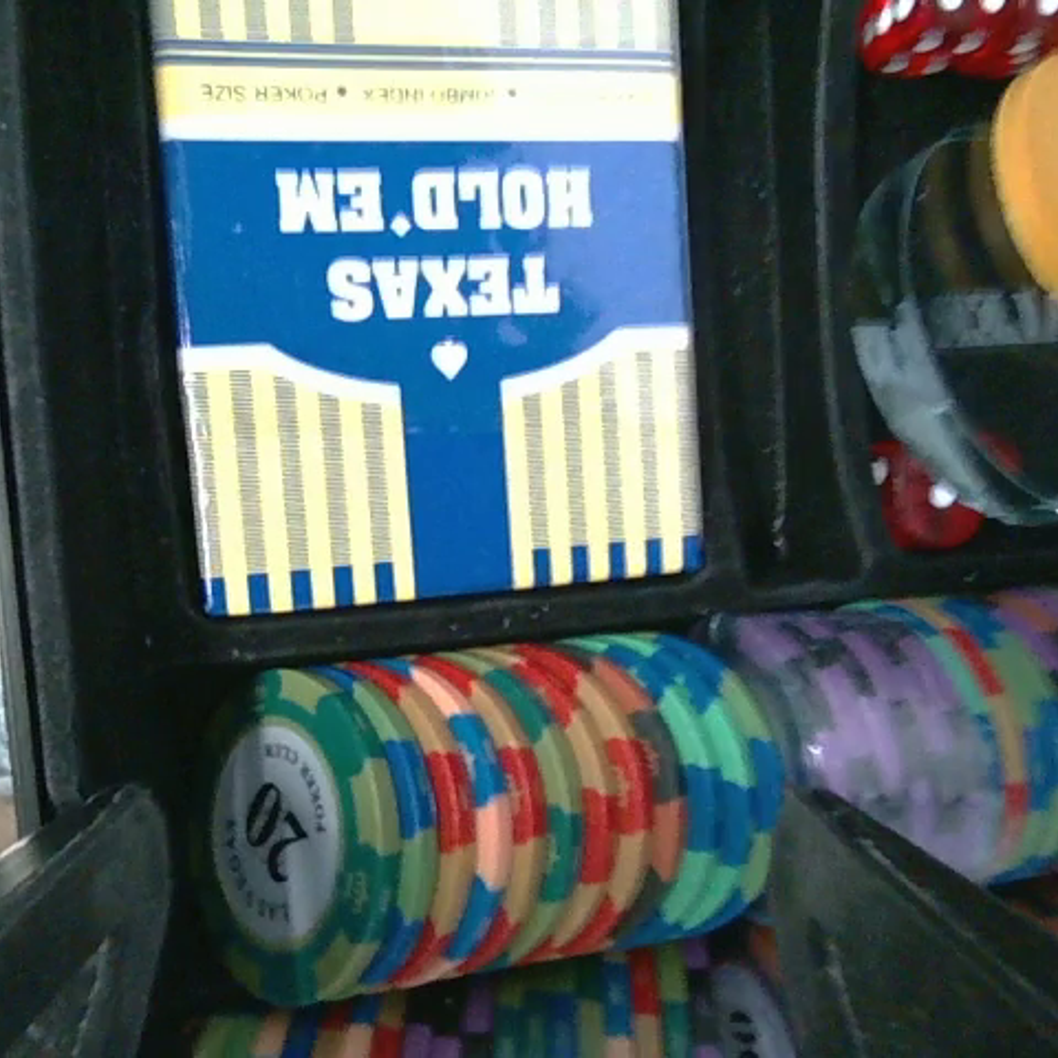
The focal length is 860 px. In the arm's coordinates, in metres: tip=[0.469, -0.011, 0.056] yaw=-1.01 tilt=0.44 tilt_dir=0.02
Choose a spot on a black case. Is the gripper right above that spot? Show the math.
Black case: at (122, 666)
Going straight down, the gripper lands at: (463, 830)
Gap right in the picture ≈ -0.038 m
Gap up in the picture ≈ 0.018 m
Picture right, in the arm's axes = (cos(yaw), sin(yaw)) = (cos(-1.01), sin(-1.01)) = (0.532, -0.847)
Picture up, in the arm's axes = (-sin(yaw), cos(yaw)) = (0.847, 0.532)
Move = gap right × picture right + gap up × picture up = -0.038 × (0.532, -0.847) + 0.018 × (0.847, 0.532) = (-0.005, 0.042) m
Target = tip + move = (0.469, -0.011) + (-0.005, 0.042) = (0.464, 0.031) m
Length of the move = √((-0.005)² + 0.042²) = 0.042 m
Lined up (within 0.02 m)? 0.042 ≥ 0.02, so no
